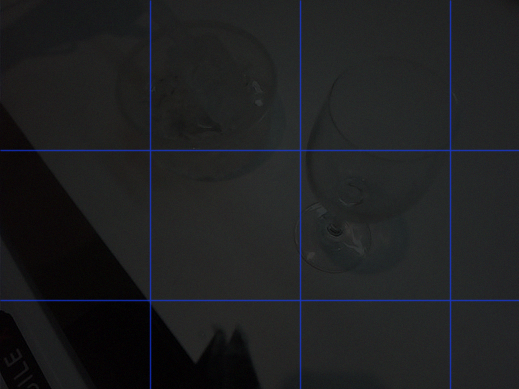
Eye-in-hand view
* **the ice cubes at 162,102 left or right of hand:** left
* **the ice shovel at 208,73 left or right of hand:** left
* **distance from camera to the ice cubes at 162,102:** 41.0 cm
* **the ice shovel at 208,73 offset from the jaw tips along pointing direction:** 33.6 cm
